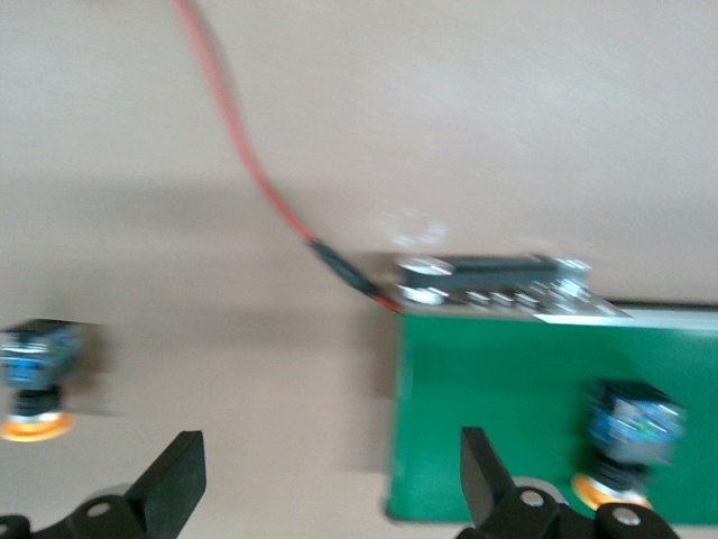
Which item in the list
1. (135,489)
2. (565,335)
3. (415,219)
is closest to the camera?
(135,489)

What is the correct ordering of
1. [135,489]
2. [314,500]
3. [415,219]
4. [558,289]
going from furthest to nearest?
[314,500]
[415,219]
[558,289]
[135,489]

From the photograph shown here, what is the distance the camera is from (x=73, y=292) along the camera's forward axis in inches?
12.21

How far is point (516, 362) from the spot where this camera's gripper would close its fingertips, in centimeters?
14.1

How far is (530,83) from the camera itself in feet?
0.915

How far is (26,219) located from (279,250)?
173mm

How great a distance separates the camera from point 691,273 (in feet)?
1.050

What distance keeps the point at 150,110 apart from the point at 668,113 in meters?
0.339

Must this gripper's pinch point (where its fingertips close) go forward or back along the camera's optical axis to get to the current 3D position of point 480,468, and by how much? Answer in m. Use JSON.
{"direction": "back", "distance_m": 0.042}

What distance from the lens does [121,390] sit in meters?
0.334

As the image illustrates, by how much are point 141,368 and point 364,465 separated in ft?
0.632

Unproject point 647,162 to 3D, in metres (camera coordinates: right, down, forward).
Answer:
(0.196, -0.077, 0.296)

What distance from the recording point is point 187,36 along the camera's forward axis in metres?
0.265

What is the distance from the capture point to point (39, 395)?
300 mm

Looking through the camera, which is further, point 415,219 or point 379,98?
point 415,219

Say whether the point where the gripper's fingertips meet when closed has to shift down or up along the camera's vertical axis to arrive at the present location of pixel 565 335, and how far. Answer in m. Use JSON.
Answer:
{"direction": "up", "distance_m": 0.026}

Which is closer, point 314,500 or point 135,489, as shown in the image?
point 135,489

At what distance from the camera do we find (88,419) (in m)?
0.340

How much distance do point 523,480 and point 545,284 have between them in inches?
5.05

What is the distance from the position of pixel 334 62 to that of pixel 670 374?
28.4cm

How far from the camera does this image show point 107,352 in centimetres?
32.4

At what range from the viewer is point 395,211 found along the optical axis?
30.0 cm

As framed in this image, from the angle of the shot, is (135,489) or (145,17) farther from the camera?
(145,17)

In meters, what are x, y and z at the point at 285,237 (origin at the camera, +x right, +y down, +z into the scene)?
(-0.054, -0.026, 0.303)

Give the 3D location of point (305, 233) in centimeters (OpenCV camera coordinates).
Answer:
(-3.9, -2.9, 30.2)

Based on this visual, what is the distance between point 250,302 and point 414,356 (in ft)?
0.422

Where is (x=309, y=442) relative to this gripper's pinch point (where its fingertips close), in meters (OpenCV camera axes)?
(-0.033, 0.075, 0.188)
